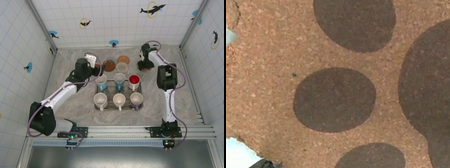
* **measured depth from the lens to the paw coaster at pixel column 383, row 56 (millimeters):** 84
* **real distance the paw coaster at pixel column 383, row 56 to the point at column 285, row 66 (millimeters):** 28
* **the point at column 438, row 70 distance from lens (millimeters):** 84
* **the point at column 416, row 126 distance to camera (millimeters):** 90
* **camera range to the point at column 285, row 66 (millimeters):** 87
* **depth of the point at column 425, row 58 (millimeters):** 83
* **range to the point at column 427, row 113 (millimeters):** 89
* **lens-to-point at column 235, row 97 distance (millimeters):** 91
